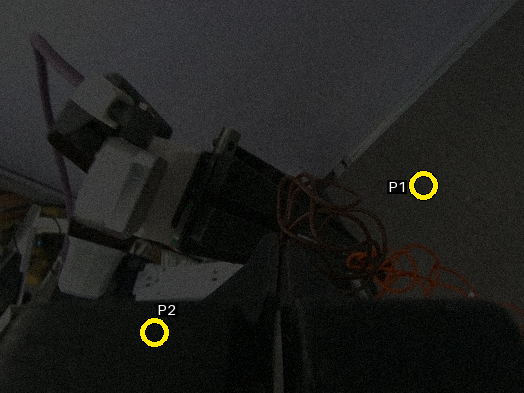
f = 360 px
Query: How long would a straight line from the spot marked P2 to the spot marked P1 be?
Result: 0.524 m
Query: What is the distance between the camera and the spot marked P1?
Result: 0.496 m
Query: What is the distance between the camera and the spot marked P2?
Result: 0.033 m
